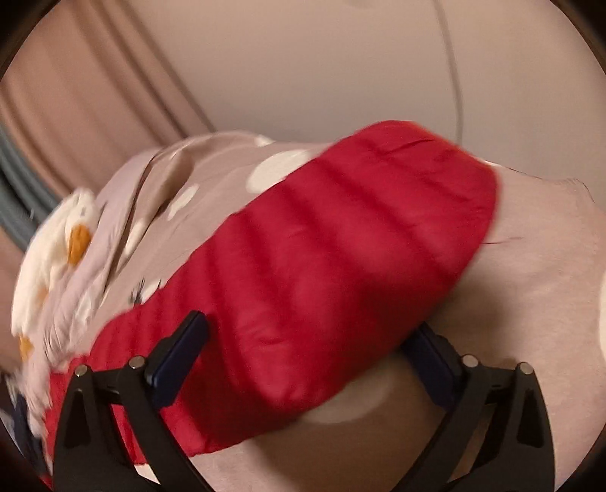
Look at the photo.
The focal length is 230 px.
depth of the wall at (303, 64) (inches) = 18
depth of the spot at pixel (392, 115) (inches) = 18
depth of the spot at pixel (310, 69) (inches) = 18
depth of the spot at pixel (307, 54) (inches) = 17
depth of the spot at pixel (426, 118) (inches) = 16
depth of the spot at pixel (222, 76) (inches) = 25
